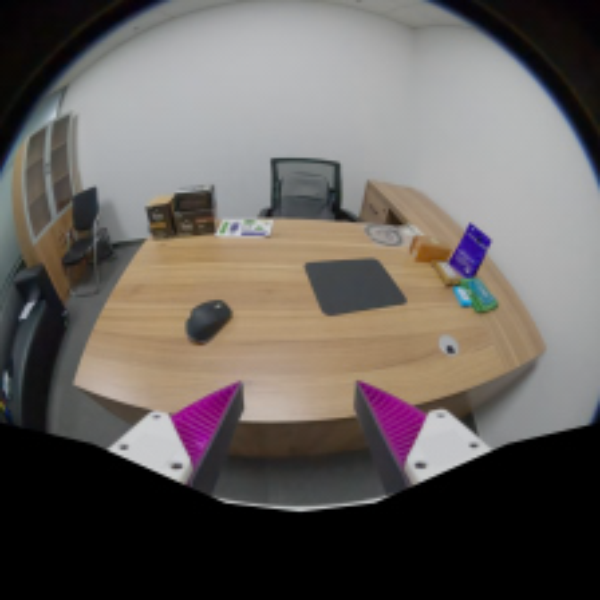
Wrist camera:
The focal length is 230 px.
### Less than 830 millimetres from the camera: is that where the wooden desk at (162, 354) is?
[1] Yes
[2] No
[1]

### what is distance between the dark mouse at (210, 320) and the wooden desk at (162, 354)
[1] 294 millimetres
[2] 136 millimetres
[2]

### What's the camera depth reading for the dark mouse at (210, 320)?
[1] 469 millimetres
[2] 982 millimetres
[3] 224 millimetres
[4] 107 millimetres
[1]

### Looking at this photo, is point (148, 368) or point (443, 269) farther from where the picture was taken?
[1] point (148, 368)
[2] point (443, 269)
[2]

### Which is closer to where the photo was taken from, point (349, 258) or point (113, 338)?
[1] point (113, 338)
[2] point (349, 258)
[1]

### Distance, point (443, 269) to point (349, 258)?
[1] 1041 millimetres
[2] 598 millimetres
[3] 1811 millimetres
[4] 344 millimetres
[4]

